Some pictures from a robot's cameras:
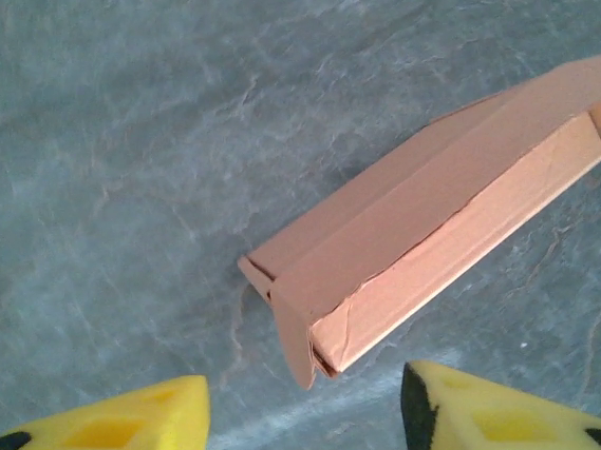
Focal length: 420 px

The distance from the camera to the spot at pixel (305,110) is 25.4 cm.
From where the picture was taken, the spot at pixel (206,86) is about 24.4 cm away.
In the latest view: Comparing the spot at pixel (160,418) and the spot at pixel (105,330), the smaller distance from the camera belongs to the spot at pixel (160,418).
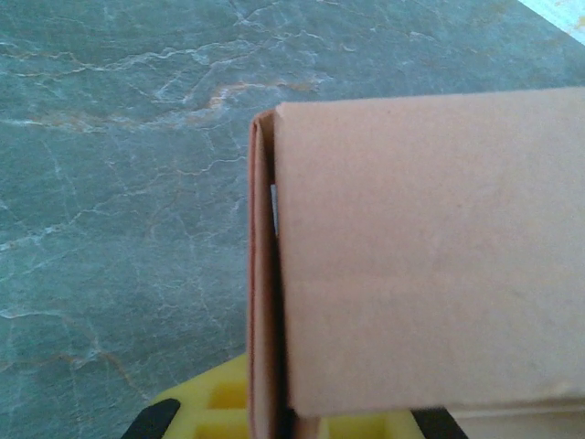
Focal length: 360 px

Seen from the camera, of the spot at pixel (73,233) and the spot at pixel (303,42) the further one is the spot at pixel (303,42).
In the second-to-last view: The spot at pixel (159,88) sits 23.8 cm from the camera.
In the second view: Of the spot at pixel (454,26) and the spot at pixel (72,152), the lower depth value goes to the spot at pixel (72,152).
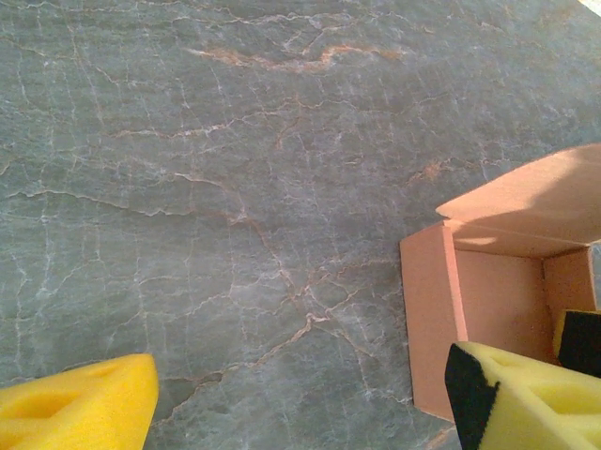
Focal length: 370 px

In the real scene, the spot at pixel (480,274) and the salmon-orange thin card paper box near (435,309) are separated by 8.0 cm, point to point.
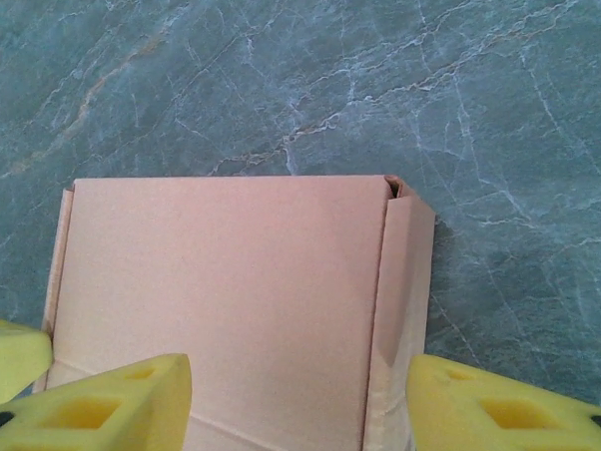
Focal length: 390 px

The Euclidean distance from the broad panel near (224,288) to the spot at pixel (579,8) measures 14.3 cm.
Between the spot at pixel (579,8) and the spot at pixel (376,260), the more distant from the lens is the spot at pixel (579,8).
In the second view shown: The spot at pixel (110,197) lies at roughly 16.2 cm from the camera.
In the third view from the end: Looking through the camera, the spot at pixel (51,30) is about 16.9 cm away.
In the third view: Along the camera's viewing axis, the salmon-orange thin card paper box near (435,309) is 20.5 cm out.
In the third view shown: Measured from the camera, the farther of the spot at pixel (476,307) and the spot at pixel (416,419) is the spot at pixel (476,307).
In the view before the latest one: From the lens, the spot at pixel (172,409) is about 16.0 cm away.
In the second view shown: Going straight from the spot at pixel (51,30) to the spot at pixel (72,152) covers 6.2 cm.
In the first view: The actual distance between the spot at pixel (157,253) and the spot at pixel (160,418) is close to 17.6 cm.
